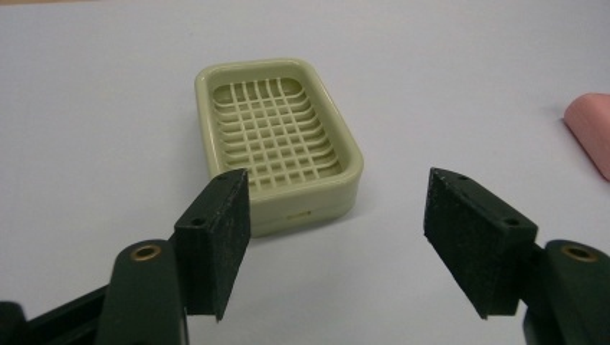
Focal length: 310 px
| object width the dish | 8.4 cm. |
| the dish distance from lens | 20.2 cm. |
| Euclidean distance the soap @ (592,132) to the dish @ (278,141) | 23.7 cm. |
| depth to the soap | 23.5 cm. |
